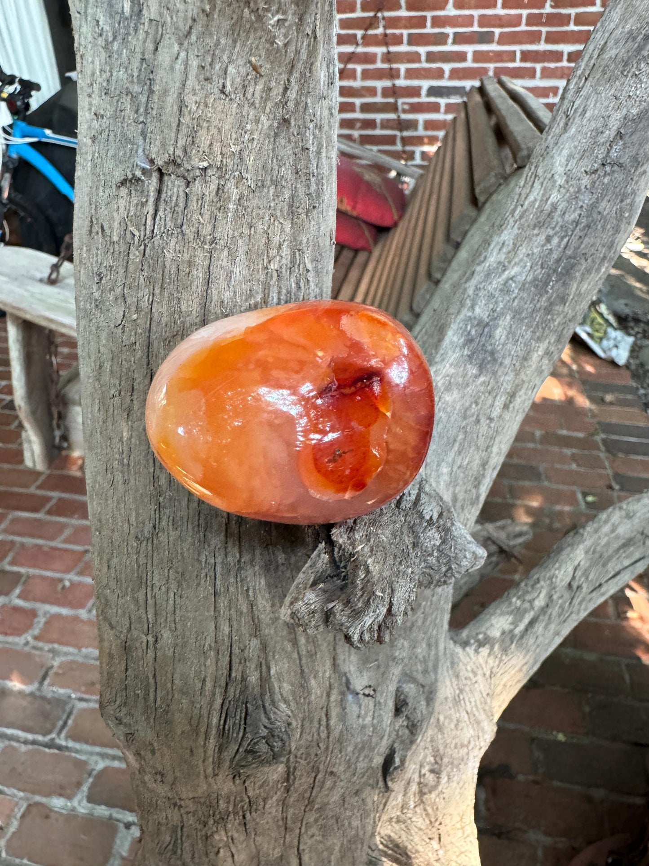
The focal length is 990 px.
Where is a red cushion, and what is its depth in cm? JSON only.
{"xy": [368, 194], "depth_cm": 231.1}
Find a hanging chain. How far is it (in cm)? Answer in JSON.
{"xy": [393, 86], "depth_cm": 303.5}
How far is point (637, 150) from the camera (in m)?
1.20
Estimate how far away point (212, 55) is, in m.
0.96
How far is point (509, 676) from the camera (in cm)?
133.4
